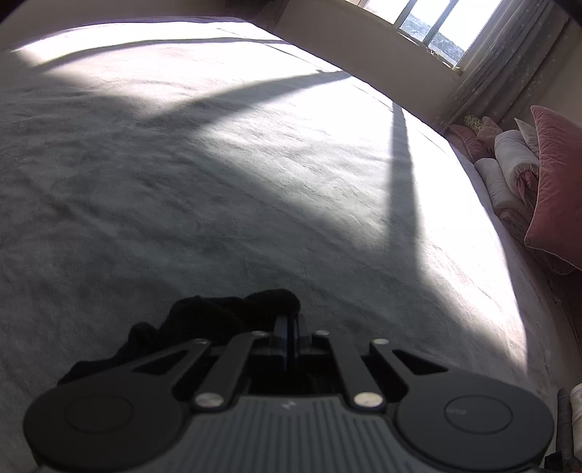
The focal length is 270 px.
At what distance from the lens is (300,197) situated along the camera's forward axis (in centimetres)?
26.8

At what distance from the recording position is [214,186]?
22.5 centimetres

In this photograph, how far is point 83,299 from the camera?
0.123 metres

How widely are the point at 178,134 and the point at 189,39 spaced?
0.582 meters

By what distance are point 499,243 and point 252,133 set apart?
24.78 inches

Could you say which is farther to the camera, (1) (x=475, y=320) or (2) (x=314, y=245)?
(1) (x=475, y=320)

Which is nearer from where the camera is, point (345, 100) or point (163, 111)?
point (163, 111)

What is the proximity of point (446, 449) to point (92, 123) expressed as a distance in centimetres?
34.4

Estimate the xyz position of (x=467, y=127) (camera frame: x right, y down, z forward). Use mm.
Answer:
(1359, -983, 1578)

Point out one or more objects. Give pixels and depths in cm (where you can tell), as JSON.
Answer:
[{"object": "window", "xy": [437, 21]}, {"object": "bed", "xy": [218, 182], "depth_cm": 23.1}]

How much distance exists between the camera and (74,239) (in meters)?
0.138

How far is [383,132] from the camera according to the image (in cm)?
59.5

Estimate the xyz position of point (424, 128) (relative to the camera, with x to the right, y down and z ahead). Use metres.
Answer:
(0.600, -0.568, 1.005)

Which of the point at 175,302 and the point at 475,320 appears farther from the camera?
the point at 475,320

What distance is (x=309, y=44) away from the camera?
6.035 ft

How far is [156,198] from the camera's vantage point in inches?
7.46

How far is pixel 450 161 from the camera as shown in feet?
2.661

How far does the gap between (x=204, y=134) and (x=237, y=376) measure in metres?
0.273
